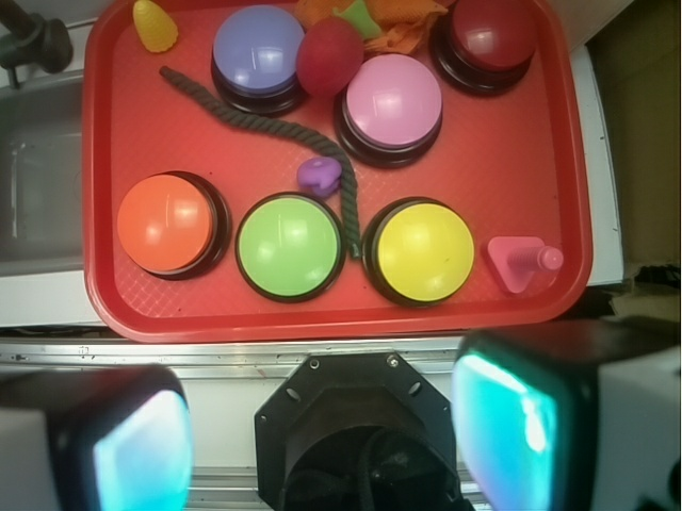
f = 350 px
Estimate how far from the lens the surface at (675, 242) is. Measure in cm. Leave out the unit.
24.8

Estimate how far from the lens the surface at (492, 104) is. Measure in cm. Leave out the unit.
29.3

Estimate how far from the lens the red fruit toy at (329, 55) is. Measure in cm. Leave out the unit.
22.6

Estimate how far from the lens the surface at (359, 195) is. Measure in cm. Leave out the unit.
28.7

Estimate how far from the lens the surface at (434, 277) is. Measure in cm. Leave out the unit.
25.6

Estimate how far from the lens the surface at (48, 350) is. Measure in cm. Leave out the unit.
29.4

